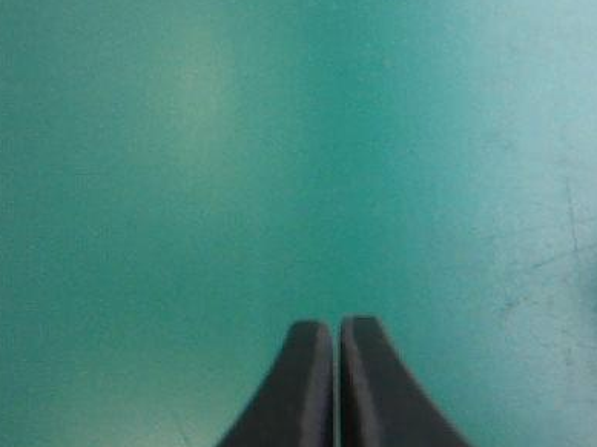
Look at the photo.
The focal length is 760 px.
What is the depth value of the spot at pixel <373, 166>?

39 cm.

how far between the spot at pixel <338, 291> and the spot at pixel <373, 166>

7 cm.

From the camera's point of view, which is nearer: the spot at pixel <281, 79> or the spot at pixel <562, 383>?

The spot at pixel <562, 383>.

